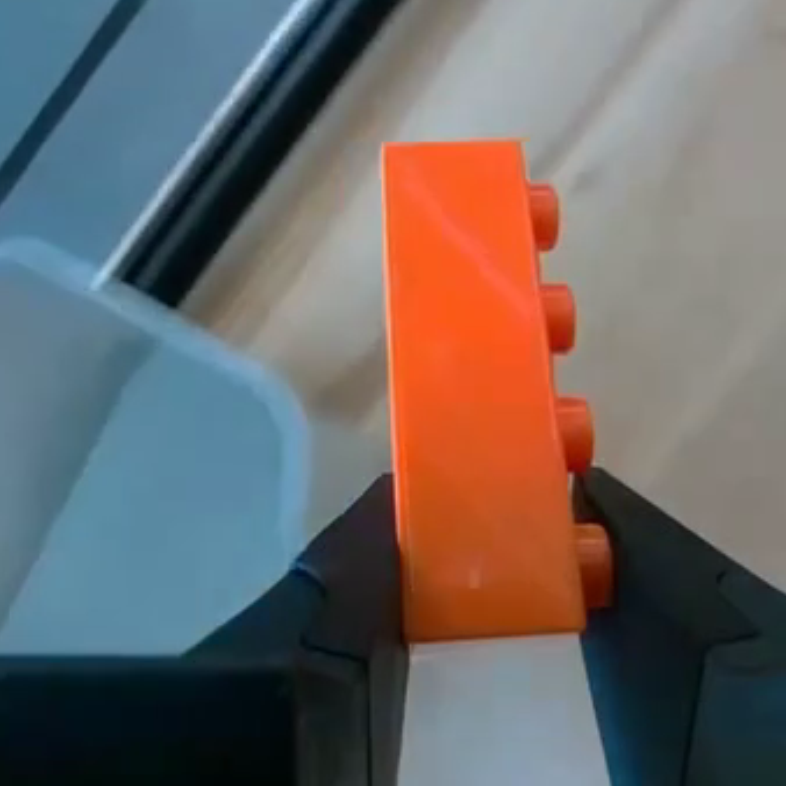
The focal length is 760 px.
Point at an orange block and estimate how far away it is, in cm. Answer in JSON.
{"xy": [494, 440], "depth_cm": 8.5}
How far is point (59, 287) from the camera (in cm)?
23.4
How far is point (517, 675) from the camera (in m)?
0.228
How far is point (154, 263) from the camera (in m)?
0.286
